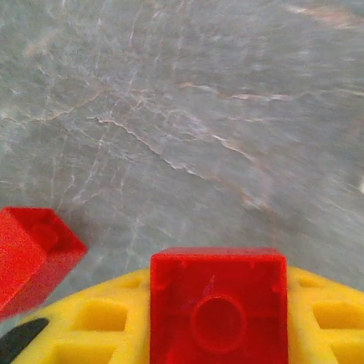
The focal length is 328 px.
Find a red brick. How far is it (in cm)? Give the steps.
Location: (217, 297)
Opposite edges: (151, 305), (287, 305)
Span in pixels = 287 - 151 = 136 px
Physical span ≈ 3.0 cm
Depth = focal length * physical span / span in pixels = 328 * 3.0 / 136 = 7.2 cm
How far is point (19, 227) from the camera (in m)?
0.137
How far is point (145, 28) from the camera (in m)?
0.181
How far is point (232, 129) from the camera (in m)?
0.164
